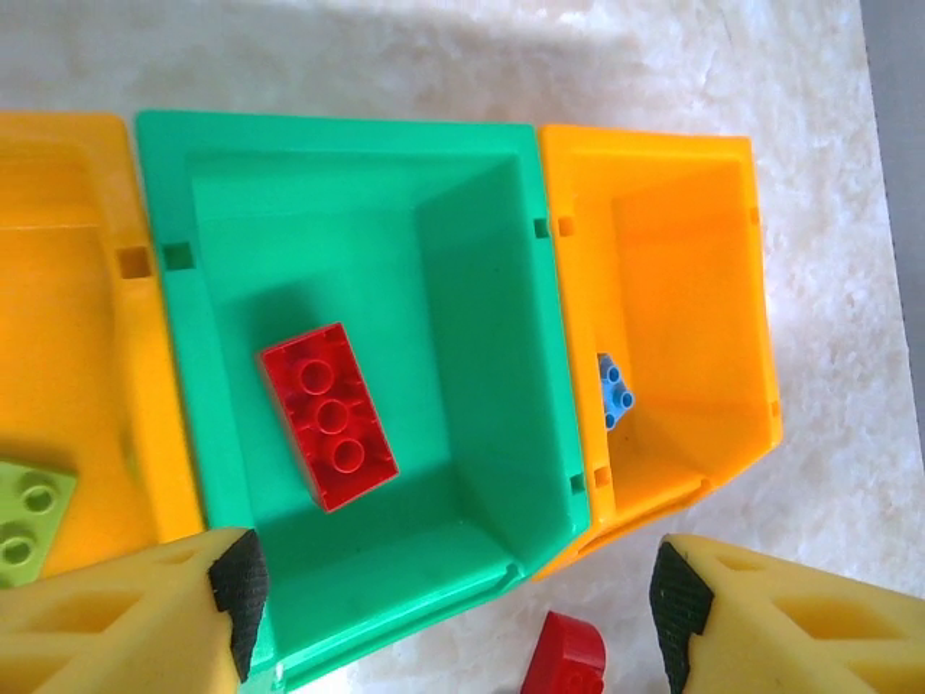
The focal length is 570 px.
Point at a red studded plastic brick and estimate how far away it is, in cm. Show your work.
Position in the image: (312, 372)
Edges: (299, 337), (361, 493)
Size in pixels = sqrt((361 - 299)**2 + (493 - 337)**2) = 168 px
Actual size ~ 6.3 cm
Depth = focal length * actual size / size in pixels = 570 * 6.3 / 168 = 21.4 cm
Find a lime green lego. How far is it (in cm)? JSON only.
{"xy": [36, 495], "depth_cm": 17.7}
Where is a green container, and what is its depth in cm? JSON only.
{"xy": [402, 232], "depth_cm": 24.8}
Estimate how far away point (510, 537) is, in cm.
23.2
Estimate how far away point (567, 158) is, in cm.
19.5
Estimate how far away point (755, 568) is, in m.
0.076
